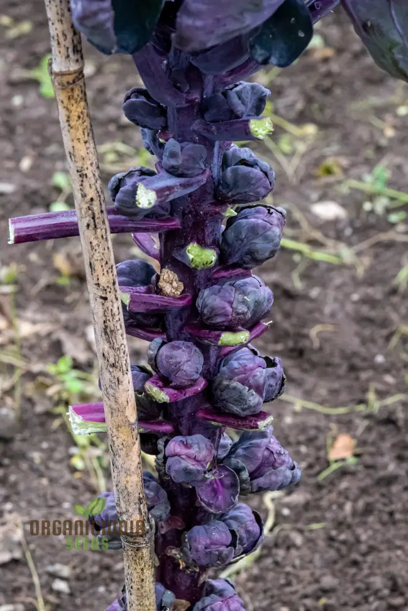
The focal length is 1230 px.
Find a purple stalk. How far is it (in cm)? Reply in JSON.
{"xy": [71, 228], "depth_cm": 52.4}
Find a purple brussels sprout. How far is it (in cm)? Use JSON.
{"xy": [235, 303], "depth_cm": 55.6}
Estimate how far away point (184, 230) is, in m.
0.560
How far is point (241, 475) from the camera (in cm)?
60.4
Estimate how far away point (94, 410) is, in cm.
57.8
